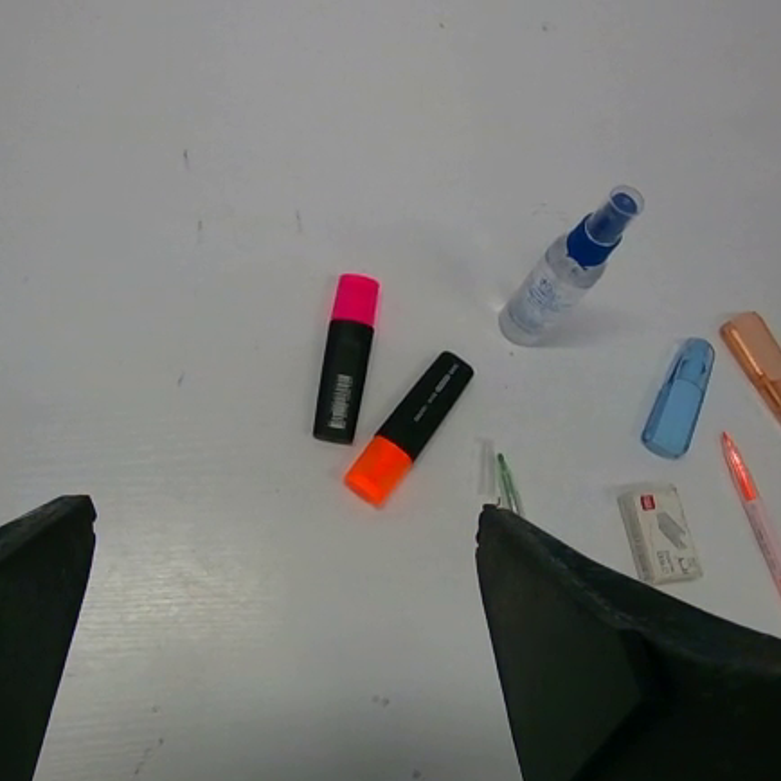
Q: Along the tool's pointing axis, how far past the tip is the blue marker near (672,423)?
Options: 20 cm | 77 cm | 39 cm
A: 20 cm
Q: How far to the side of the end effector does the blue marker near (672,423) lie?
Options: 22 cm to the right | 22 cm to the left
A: 22 cm to the right
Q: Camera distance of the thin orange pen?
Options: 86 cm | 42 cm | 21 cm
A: 42 cm
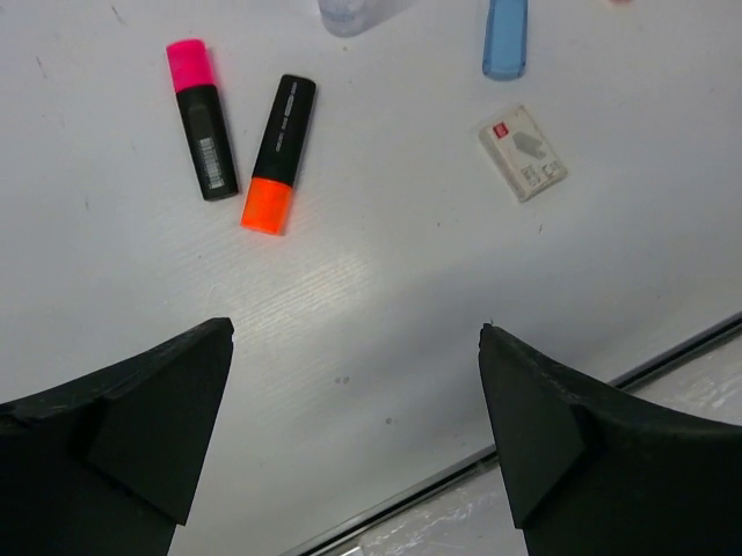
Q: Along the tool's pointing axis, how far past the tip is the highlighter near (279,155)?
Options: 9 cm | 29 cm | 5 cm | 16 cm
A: 16 cm
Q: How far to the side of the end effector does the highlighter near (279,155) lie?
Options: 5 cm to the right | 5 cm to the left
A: 5 cm to the left
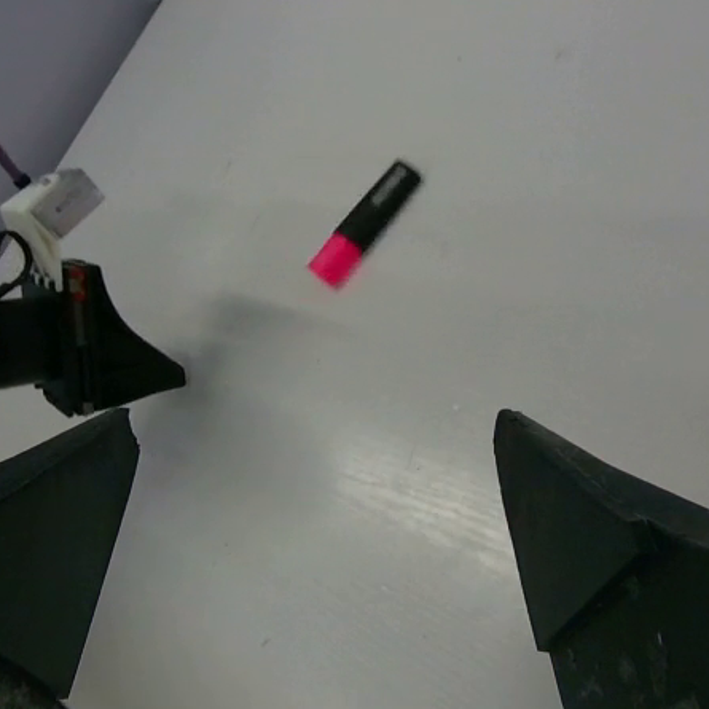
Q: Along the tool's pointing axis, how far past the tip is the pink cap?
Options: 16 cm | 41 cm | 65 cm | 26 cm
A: 26 cm
